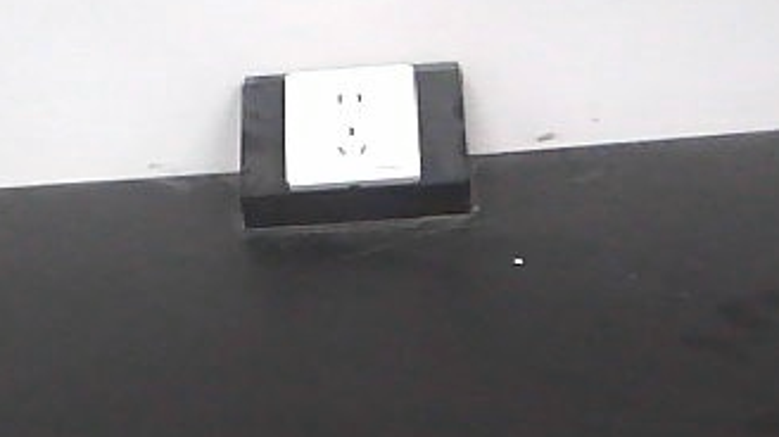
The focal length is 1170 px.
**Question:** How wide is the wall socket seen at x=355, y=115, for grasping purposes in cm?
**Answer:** Approximately 8.9 cm.

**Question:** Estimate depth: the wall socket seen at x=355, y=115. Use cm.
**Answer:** Approximately 75.4 cm.

